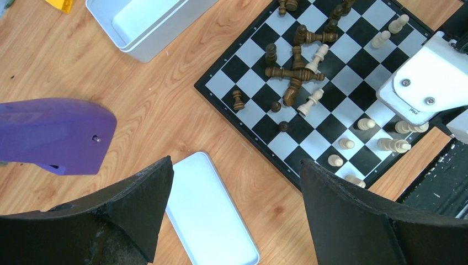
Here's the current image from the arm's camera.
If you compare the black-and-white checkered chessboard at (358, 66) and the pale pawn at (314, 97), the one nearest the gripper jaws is the pale pawn.
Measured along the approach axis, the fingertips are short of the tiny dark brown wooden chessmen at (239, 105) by 16.7 centimeters.
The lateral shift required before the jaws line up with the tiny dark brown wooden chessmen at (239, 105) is 0.3 centimeters to the right.
